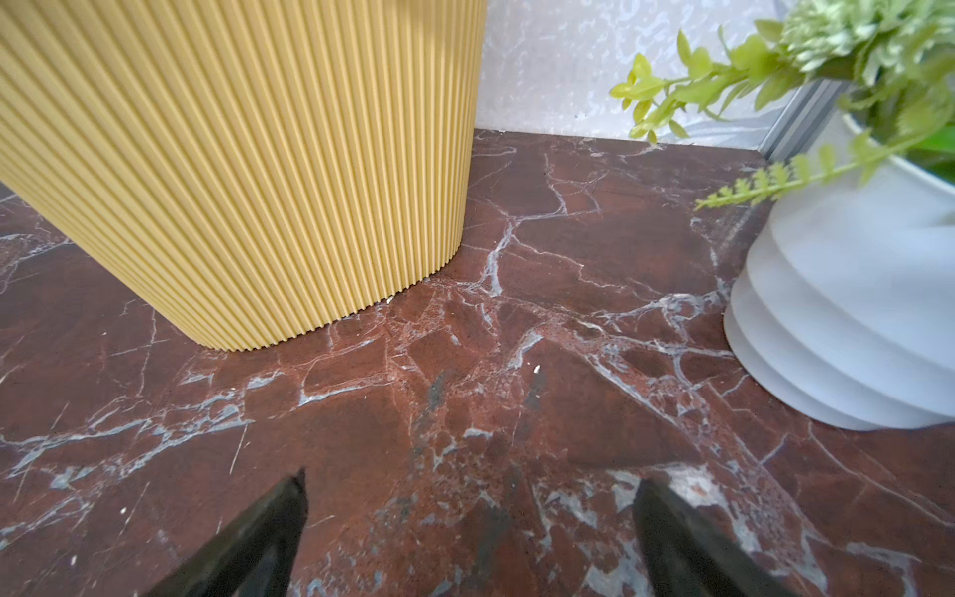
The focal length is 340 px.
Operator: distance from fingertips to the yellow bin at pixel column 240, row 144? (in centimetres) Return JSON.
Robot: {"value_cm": 13.1}
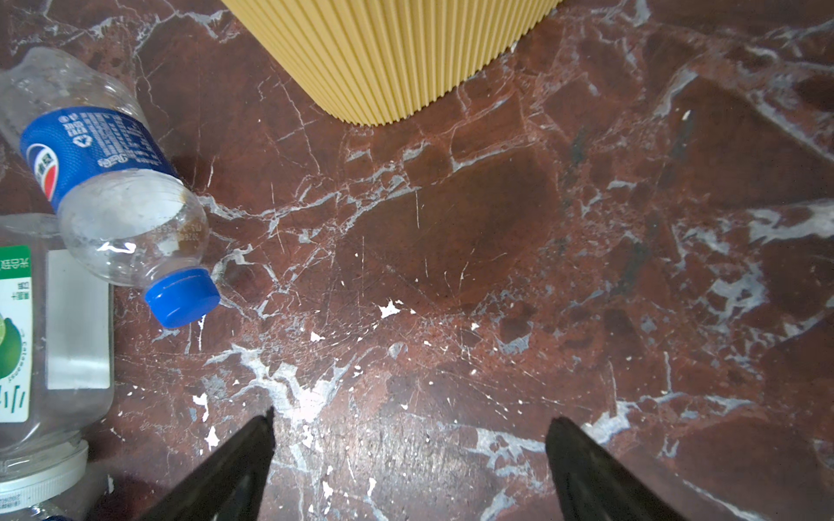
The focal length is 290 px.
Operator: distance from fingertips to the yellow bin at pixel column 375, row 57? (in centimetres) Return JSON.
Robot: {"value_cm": 13.7}
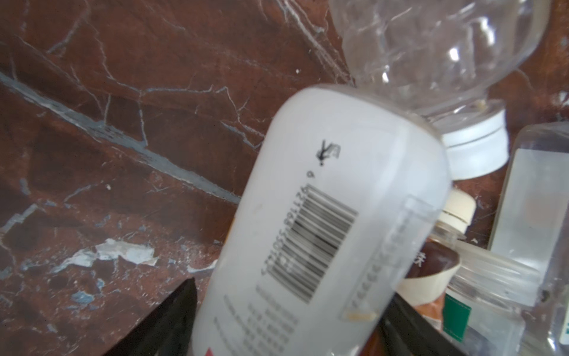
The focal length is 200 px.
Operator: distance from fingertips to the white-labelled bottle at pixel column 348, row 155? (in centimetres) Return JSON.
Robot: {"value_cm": 7.1}
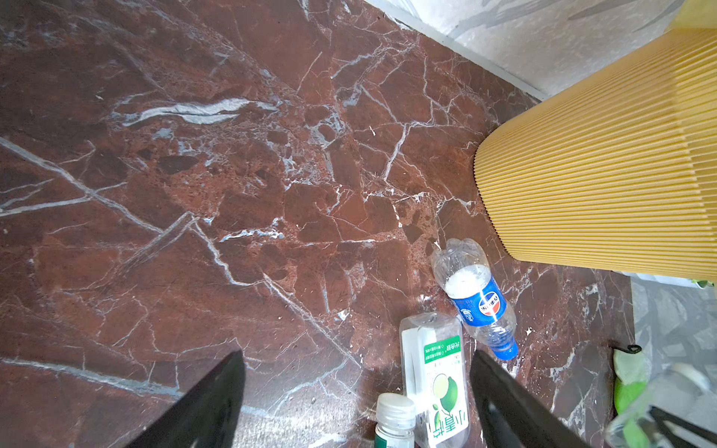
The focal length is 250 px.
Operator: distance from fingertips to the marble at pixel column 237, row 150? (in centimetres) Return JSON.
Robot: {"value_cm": 21.5}
